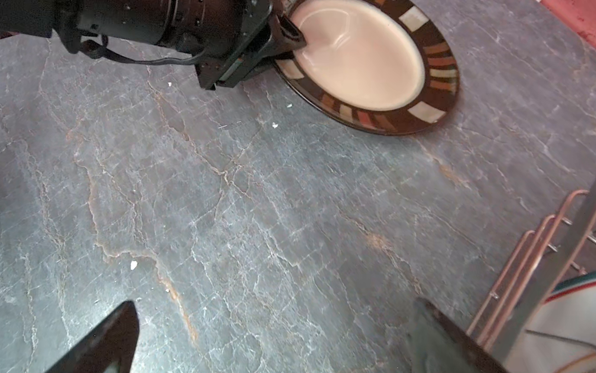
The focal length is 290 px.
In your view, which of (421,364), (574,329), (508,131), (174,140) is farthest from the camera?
(508,131)

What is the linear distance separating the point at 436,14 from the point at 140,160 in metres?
0.403

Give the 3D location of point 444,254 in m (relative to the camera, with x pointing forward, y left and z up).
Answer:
(0.273, -0.123, -0.052)

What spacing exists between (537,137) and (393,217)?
0.179 metres

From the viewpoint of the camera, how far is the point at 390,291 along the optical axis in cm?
25.9

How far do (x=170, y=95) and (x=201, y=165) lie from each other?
96 mm

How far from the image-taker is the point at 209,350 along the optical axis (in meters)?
0.234

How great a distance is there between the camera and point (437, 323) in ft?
0.284

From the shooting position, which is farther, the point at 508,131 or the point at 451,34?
the point at 451,34

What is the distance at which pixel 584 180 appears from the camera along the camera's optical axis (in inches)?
12.11

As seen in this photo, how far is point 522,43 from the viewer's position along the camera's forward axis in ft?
1.215

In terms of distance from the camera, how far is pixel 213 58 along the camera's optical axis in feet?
0.748

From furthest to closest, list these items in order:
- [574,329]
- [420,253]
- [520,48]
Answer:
[520,48] > [420,253] > [574,329]

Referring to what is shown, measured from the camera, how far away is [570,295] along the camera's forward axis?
208 millimetres

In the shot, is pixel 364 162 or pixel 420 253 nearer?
pixel 420 253

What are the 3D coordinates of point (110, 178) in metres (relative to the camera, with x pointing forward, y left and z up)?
(0.276, 0.189, 0.007)

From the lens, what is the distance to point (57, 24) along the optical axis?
0.147 m

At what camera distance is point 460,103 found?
1.089 feet

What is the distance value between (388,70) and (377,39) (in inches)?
1.73

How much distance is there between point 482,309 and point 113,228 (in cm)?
31.9

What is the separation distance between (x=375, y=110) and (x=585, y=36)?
0.323m

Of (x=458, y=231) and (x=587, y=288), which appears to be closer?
(x=587, y=288)

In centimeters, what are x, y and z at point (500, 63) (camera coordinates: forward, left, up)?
(35.6, -23.5, 13.7)
